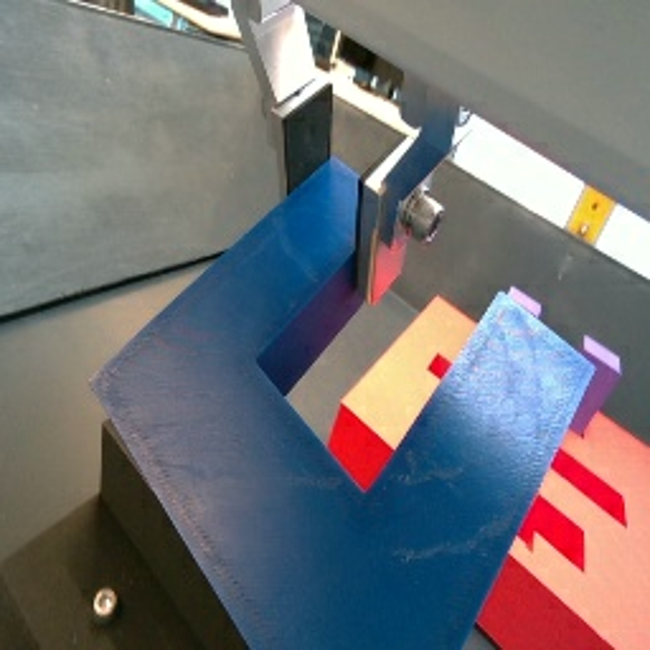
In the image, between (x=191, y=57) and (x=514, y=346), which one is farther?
(x=191, y=57)

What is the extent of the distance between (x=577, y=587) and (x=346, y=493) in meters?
0.184

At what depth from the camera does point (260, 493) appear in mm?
138

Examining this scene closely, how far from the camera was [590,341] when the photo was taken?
1.144 feet

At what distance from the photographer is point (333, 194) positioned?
8.06 inches

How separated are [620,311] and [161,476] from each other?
1.629 ft

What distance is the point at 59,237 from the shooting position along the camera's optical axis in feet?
1.073

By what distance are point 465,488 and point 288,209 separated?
0.414ft

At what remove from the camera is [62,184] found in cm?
33.6

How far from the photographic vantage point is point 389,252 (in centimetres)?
18.4

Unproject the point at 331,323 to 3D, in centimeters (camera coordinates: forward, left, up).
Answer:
(19.8, -0.7, 0.0)

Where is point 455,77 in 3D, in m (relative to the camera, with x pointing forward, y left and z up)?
(0.095, -0.033, 0.045)

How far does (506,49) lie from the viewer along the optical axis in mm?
86

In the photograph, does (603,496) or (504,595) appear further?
(603,496)

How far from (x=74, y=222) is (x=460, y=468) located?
34.3 centimetres

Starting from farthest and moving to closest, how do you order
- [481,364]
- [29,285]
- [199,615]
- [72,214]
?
[72,214] → [29,285] → [199,615] → [481,364]

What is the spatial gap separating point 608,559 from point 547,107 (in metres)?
0.268

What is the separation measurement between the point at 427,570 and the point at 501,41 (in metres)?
0.114

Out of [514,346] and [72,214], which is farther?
[72,214]

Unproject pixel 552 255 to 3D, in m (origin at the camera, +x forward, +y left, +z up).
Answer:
(0.465, -0.277, 0.062)

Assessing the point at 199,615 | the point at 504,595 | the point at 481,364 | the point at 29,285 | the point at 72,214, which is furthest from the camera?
the point at 72,214

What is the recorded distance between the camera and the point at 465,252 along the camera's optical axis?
506 mm

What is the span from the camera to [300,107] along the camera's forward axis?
184 mm
